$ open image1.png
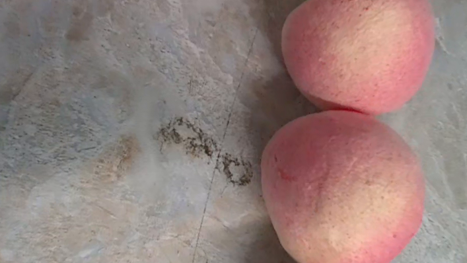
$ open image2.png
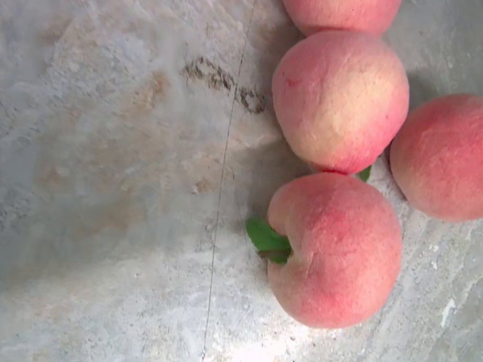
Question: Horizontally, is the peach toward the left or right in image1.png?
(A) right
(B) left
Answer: A

